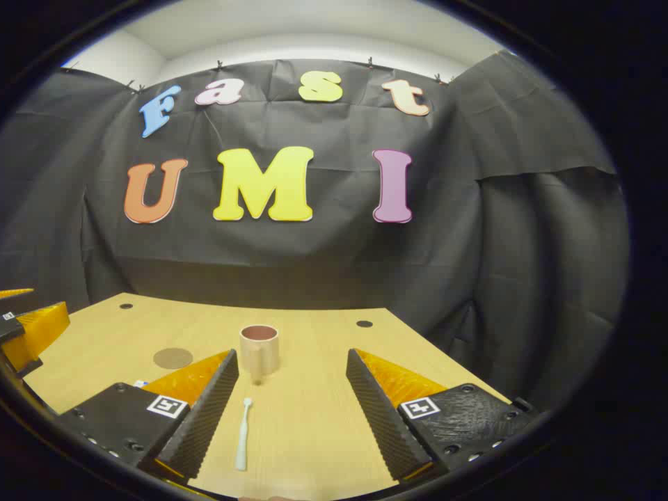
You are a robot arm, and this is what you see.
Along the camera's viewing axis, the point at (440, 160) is 0.766 metres out.
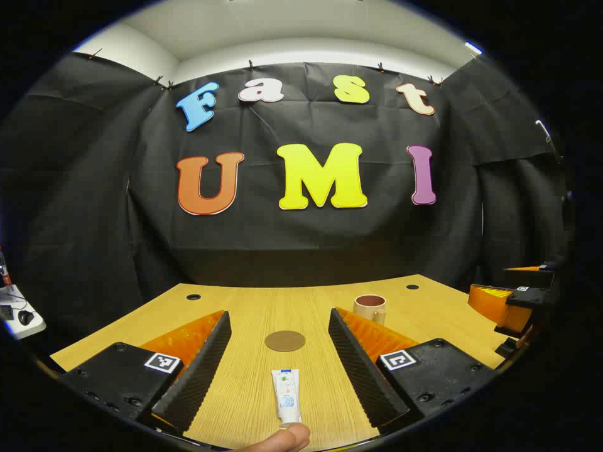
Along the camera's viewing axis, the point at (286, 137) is 0.758 metres out.
